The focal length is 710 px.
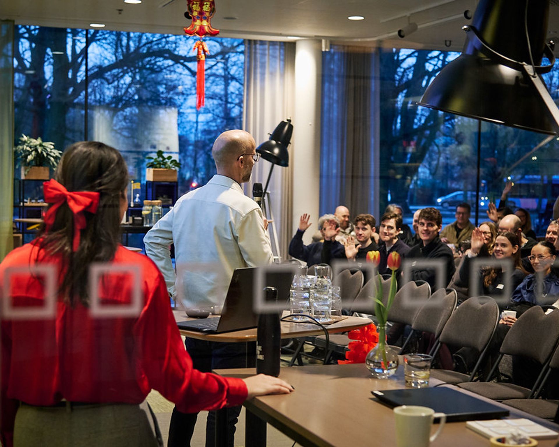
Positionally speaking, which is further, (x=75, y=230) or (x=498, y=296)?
(x=498, y=296)

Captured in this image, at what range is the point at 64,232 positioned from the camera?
1.73m

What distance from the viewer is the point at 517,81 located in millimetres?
2041

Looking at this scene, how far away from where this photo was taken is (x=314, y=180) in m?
3.78

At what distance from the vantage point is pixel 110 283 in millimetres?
1878

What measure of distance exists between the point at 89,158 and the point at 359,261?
276 centimetres

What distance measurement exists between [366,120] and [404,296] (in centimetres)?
110

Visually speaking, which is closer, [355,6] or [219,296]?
[219,296]

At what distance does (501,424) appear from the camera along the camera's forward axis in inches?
68.2

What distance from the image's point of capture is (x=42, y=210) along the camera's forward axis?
2.89m

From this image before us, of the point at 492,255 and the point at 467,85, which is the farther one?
the point at 492,255

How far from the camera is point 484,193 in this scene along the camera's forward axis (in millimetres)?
4359

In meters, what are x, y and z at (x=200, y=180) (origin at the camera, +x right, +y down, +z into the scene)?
(-0.36, -0.19, 3.24)

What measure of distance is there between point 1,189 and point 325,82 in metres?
1.78

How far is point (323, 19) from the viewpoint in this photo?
379 centimetres

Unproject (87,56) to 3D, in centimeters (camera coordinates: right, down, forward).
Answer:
(-82, -72, 306)

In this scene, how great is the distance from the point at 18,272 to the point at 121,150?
4.77ft

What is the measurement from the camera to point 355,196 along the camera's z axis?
4.12 metres

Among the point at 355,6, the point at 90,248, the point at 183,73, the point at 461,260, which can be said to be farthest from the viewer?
the point at 461,260

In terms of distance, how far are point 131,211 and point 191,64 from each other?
0.76 metres

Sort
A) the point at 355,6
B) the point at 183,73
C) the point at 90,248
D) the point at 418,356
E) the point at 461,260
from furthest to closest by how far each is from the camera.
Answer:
the point at 461,260 > the point at 355,6 > the point at 183,73 > the point at 418,356 > the point at 90,248

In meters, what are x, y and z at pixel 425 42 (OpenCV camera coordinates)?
(0.83, -1.03, 4.04)

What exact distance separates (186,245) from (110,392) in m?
1.46
